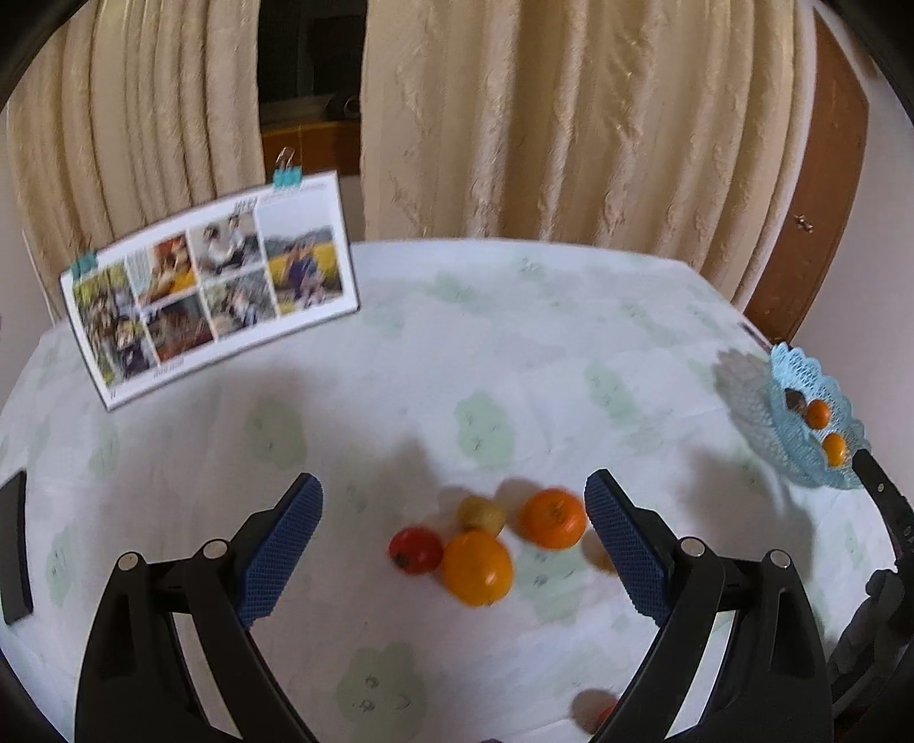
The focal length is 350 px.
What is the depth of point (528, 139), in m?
0.55
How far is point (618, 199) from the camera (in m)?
0.59
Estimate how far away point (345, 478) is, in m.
0.21
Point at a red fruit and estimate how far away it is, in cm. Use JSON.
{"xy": [416, 550], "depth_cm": 16.4}
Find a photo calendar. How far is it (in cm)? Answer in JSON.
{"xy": [212, 286], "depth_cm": 25.0}
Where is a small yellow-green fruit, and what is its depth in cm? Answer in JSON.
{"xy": [481, 513], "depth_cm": 18.4}
